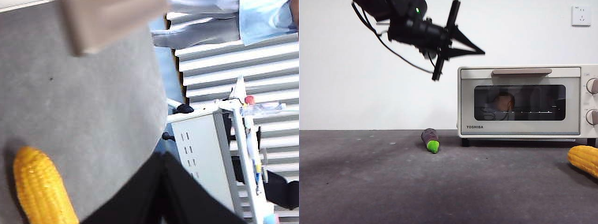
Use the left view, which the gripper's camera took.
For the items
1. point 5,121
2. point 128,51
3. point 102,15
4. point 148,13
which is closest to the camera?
point 102,15

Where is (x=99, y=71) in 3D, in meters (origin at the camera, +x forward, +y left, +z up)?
(0.544, 0.076, 0.062)

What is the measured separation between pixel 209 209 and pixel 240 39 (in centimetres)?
205.4

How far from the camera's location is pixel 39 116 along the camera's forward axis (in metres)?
0.408

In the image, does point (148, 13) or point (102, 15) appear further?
point (148, 13)

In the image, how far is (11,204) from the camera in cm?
36.1

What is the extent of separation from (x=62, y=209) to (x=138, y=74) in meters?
0.365

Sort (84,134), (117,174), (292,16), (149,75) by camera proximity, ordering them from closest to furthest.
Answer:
(84,134) → (117,174) → (149,75) → (292,16)

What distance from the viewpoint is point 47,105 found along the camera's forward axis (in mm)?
424

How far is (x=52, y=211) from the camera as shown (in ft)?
1.182

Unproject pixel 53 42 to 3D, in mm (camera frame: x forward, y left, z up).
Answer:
(444, 118, 87)

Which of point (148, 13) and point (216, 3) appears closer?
point (148, 13)

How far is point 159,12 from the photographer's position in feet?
0.758

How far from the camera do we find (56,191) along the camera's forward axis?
14.40 inches

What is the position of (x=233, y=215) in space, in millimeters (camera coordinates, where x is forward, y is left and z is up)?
(86, -20, -25)

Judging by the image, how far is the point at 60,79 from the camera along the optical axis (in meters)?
0.451

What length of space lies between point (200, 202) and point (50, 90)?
1.200 ft

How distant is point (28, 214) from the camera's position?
358 mm

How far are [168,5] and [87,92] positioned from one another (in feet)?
0.938

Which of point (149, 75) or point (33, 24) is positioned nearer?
point (33, 24)

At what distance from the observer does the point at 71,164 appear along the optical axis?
0.461 m

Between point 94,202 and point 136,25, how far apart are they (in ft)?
1.189
